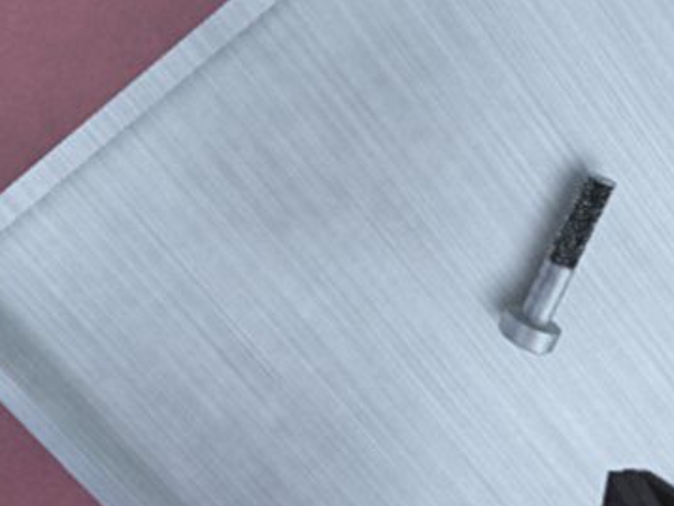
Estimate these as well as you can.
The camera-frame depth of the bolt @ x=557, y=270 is 211 mm.
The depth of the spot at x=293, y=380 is 235 mm.
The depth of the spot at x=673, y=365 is 232 mm.
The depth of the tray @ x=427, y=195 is 216 mm.
